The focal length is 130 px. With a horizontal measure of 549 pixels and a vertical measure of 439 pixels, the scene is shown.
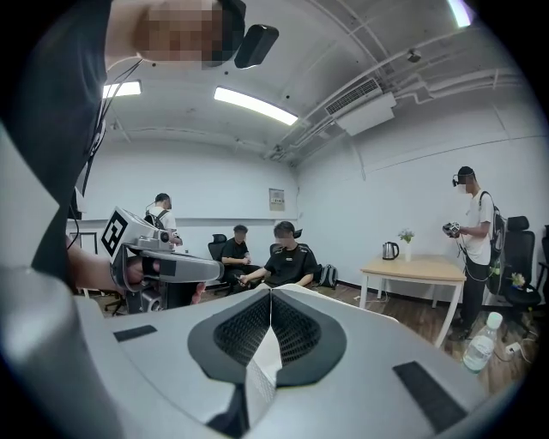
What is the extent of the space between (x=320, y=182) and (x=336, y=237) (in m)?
1.34

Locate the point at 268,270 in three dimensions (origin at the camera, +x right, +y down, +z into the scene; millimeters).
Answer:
(-40, 571, 1574)

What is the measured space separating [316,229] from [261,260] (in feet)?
5.01

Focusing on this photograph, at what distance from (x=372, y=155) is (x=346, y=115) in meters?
0.87

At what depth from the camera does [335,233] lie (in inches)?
103.38

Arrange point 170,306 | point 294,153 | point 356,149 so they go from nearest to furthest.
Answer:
point 170,306, point 356,149, point 294,153

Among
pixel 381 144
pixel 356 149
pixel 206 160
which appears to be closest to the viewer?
pixel 381 144

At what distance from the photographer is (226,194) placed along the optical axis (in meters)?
2.65

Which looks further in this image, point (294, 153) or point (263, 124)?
point (294, 153)

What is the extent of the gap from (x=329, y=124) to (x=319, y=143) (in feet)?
2.29

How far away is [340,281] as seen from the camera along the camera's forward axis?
8.035ft

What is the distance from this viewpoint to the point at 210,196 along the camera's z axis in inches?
97.55

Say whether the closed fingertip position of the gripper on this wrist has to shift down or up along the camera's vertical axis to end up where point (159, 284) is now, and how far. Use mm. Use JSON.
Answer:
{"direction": "down", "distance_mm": 35}

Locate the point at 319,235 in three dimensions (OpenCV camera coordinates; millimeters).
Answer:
(1134, 250, 2990)

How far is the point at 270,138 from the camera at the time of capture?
8.943 ft

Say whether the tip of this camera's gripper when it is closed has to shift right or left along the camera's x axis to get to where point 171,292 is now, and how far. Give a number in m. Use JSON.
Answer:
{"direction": "left", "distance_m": 0.146}

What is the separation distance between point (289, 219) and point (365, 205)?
6.233ft

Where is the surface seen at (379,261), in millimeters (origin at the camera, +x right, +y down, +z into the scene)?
(1362, 458, 1338)

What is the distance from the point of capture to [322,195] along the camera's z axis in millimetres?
2876

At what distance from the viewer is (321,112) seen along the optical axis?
195.9 centimetres

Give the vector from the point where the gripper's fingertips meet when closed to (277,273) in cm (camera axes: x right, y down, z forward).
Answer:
(7.0, 52.1, 135.8)

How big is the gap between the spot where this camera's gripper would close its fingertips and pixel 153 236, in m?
0.21

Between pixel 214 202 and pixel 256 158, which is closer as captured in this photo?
pixel 214 202

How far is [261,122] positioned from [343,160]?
6.127 feet

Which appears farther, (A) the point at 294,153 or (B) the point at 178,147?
(A) the point at 294,153

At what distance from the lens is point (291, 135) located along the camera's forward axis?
8.341 feet

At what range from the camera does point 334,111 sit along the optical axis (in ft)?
4.93
